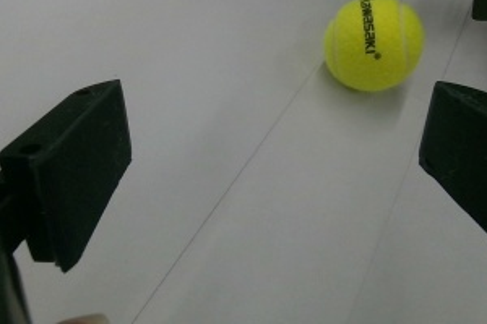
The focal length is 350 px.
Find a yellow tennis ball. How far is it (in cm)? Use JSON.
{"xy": [374, 34], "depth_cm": 22.0}
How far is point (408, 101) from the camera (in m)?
0.273
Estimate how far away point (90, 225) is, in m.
0.080
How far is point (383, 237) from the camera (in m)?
0.209
